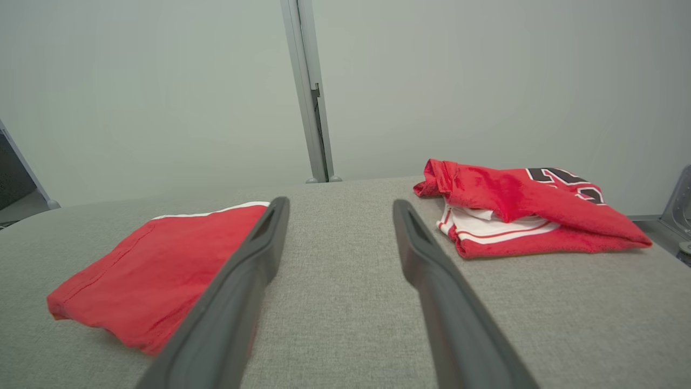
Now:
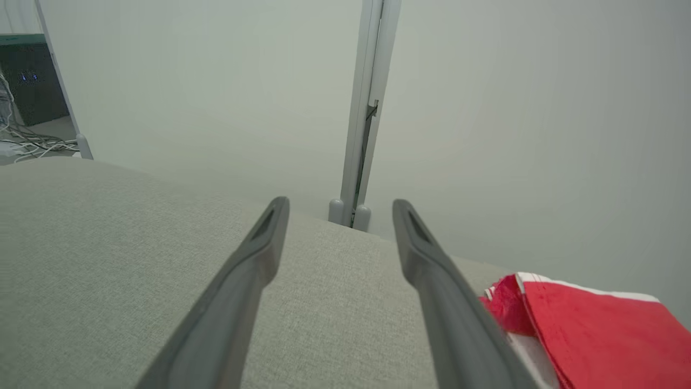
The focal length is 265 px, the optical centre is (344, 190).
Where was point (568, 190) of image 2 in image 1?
[484, 110]
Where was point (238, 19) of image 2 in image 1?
[179, 47]
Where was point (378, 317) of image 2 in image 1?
[359, 212]
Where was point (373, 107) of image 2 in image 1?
[316, 89]
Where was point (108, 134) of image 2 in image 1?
[79, 191]
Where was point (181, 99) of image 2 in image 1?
[145, 133]
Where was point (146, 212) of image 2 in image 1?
[155, 211]
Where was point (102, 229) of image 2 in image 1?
[125, 228]
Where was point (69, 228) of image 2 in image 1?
[97, 236]
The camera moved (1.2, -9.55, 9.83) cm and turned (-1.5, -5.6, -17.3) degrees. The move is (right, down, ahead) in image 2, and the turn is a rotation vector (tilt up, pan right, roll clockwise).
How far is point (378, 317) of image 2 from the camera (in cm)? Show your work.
Match in image 1: (359, 212)
Lens distortion: small
Without the rotation = (359, 212) rotated by (1.5, 5.6, 17.3) degrees = (378, 213)
Shift in y = 213 - 317 = -104 px
Pixels from centre = 213 - 190 = 23 px
Depth = (focal length * move down - pixels from centre * move ahead) / shift = (265 * (-9.55) - 23 * 9.83) / (-104) = (-2530.75 - 226.09) / (-104) = -2756.84 / (-104) = 26.5 cm
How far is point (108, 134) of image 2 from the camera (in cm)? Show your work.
Match in image 1: (79, 191)
Lens distortion: too large to triangulate
Depth by eye ~ 88.5 cm
